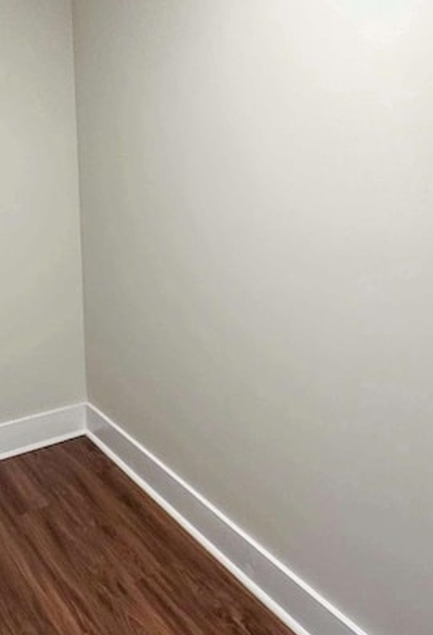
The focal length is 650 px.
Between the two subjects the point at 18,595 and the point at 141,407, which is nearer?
the point at 18,595

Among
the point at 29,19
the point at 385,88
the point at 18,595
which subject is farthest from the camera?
the point at 29,19

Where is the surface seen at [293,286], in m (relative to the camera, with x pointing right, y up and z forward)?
(0.22, 0.10, 1.89)

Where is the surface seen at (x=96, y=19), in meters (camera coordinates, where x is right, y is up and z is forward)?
(-0.50, 1.26, 2.59)

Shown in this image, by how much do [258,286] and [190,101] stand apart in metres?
0.68

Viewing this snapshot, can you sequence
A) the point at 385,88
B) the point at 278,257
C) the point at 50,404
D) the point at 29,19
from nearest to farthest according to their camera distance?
the point at 385,88, the point at 278,257, the point at 29,19, the point at 50,404

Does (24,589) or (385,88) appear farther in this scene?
(24,589)

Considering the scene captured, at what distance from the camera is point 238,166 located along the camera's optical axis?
1.98 metres

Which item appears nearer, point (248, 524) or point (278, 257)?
point (278, 257)

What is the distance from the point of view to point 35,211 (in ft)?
9.62

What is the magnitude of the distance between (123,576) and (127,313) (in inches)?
38.9

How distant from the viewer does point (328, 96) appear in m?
1.63

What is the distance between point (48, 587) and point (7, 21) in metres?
2.16

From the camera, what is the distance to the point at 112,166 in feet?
8.81

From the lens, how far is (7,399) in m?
3.10

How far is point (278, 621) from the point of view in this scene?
7.03 feet

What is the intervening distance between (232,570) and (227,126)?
1481 millimetres

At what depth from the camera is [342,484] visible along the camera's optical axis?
188cm

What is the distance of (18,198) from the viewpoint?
2873 mm

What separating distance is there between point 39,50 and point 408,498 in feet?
7.55

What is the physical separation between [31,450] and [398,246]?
2215 millimetres

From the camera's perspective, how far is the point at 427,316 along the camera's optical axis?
1.53 metres

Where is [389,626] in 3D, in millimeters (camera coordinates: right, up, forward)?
(452, -779, 1827)
